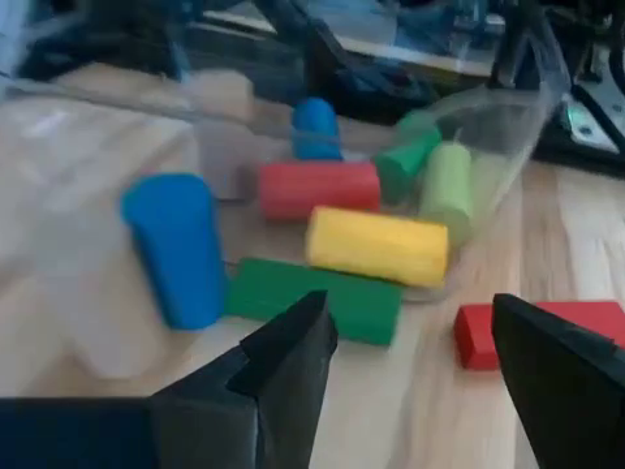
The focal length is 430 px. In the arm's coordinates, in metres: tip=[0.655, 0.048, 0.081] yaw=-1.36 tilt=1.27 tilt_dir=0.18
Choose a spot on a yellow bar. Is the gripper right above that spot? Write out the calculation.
Yellow bar: pixel (371, 245)
Where the gripper would land: (381, 443)
Offset right in the image ≈ -0.008 m
Offset up in the image ≈ 0.071 m
Image right, in the arm's axes = (cos(yaw), sin(yaw)) = (cos(-1.36), sin(-1.36)) = (0.209, -0.978)
Image up, in the arm's axes = (-sin(yaw), cos(yaw)) = (0.978, 0.209)
Move = offset right · image right + offset up · image up = -0.008 · (0.209, -0.978) + 0.071 · (0.978, 0.209) = (0.068, 0.023) m
Goal = tip + move = (0.655, 0.048) + (0.068, 0.023) = (0.723, 0.071) m
Distance to move = √(0.068² + 0.023²) = 0.072 m
Lined up (within 0.02 m)? 0.072 ≥ 0.02, so no
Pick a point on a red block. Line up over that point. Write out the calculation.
Red block: pixel (472, 325)
Where the gripper would land: (381, 443)
Offset right in the image ≈ 0.036 m
Offset up in the image ≈ 0.043 m
Image right, in the arm's axes = (cos(yaw), sin(yaw)) = (cos(-1.36), sin(-1.36)) = (0.209, -0.978)
Image up, in the arm's axes = (-sin(yaw), cos(yaw)) = (0.978, 0.209)
Move = offset right · image right + offset up · image up = 0.036 · (0.209, -0.978) + 0.043 · (0.978, 0.209) = (0.050, -0.026) m
Goal = tip + move = (0.655, 0.048) + (0.050, -0.026) = (0.705, 0.022) m
Distance to move = √(0.050² + (-0.026)²) = 0.056 m
Lined up already (within 0.02 m)? 0.056 ≥ 0.02, so no
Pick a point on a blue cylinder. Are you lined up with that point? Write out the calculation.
Blue cylinder: pixel (168, 201)
Where the gripper would land: (381, 443)
Offset right in the image ≈ -0.082 m
Offset up in the image ≈ 0.047 m
Image right, in the arm's axes = (cos(yaw), sin(yaw)) = (cos(-1.36), sin(-1.36)) = (0.209, -0.978)
Image up, in the arm's axes = (-sin(yaw), cos(yaw)) = (0.978, 0.209)
Move = offset right · image right + offset up · image up = -0.082 · (0.209, -0.978) + 0.047 · (0.978, 0.209) = (0.029, 0.090) m
Goal = tip + move = (0.655, 0.048) + (0.029, 0.090) = (0.684, 0.138) m
Distance to move = √(0.029² + 0.090²) = 0.095 m
Lined up (within 0.02 m)? 0.095 ≥ 0.02, so no
